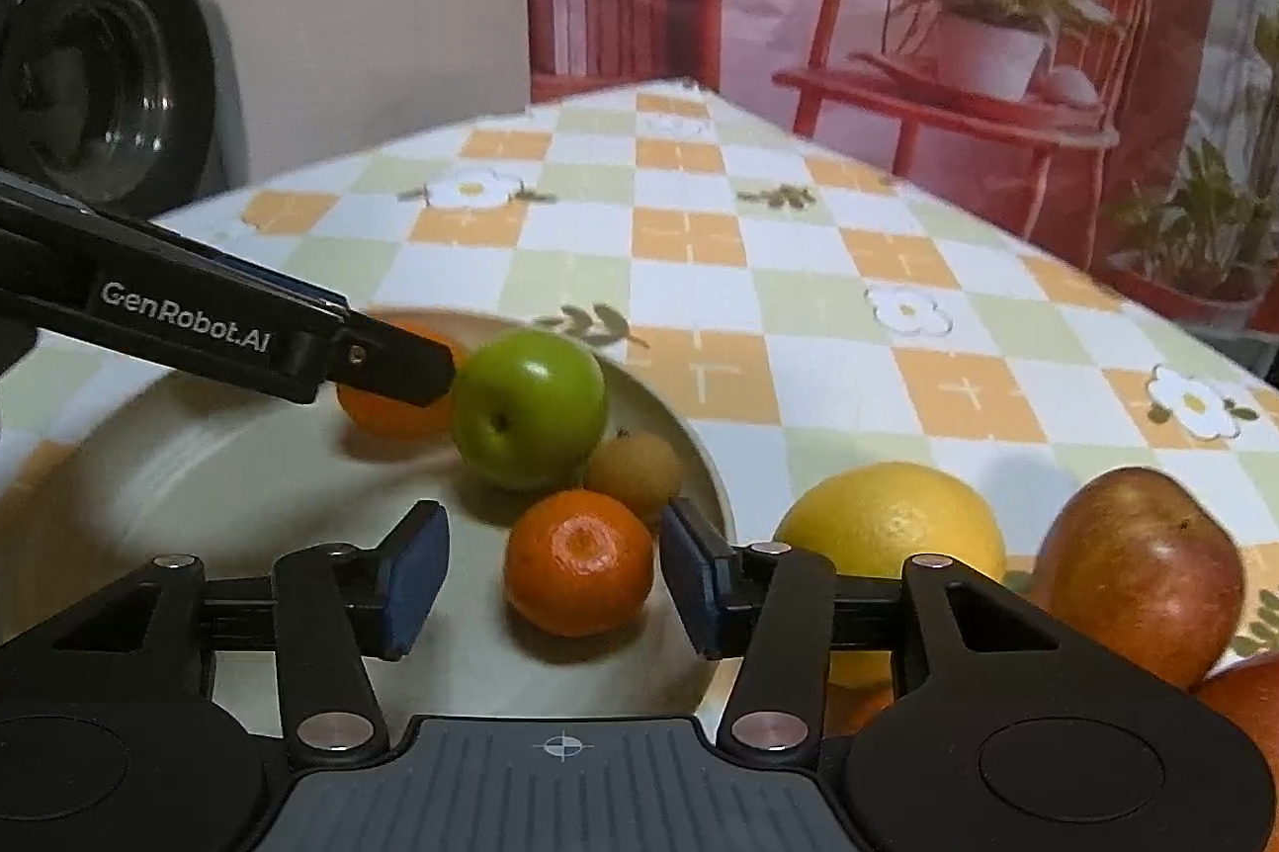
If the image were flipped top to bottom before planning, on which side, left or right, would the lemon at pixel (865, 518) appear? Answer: right
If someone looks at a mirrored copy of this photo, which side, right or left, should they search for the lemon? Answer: left
